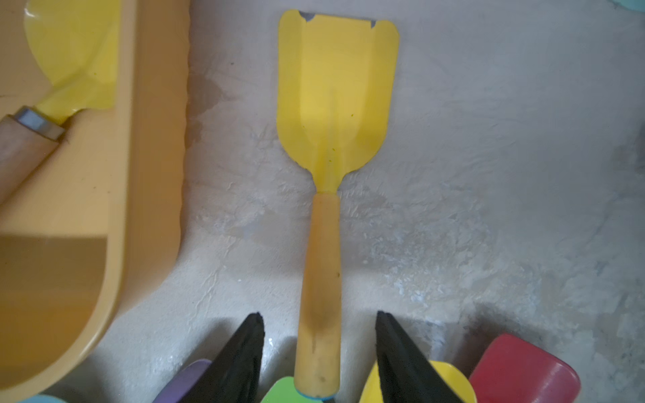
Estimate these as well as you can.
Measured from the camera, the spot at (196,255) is 0.15 m away.
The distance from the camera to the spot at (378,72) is 0.15 m.
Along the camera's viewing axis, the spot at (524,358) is 0.14 m out.
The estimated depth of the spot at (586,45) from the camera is 0.17 m.
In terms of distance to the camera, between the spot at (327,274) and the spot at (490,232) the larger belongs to the spot at (490,232).
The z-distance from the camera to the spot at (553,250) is 0.16 m.
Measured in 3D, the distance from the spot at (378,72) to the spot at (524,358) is 0.19 m.
